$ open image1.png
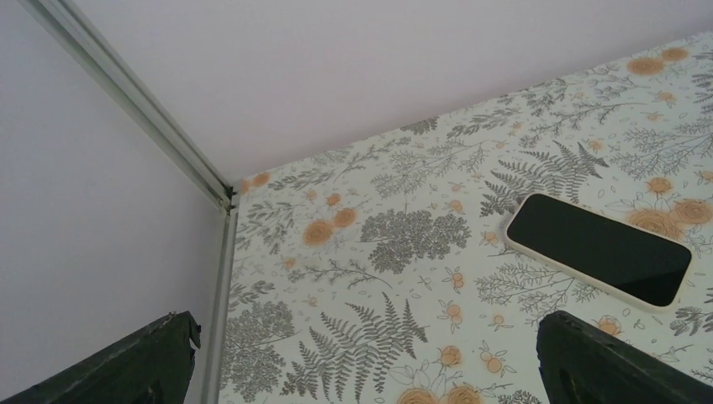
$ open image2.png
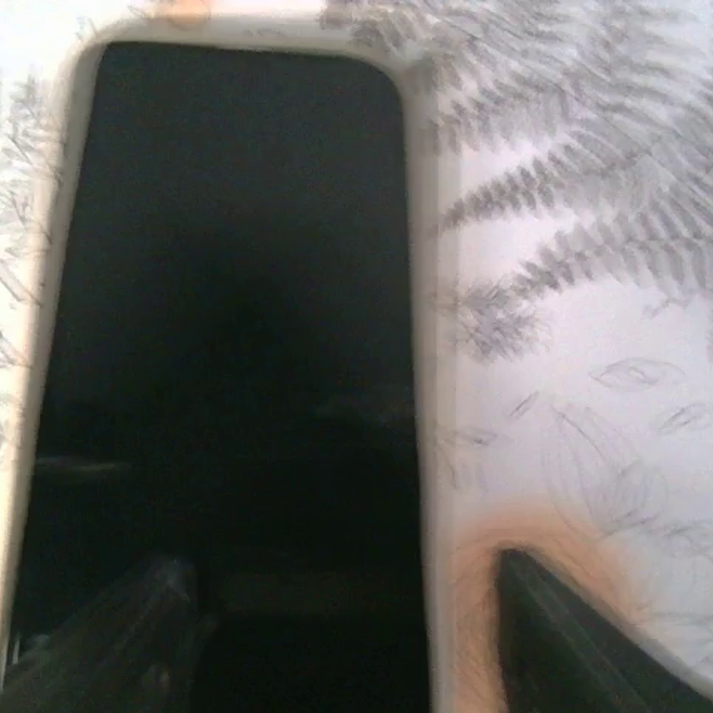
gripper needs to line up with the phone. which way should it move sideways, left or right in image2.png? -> left
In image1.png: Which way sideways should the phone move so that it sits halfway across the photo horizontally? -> left
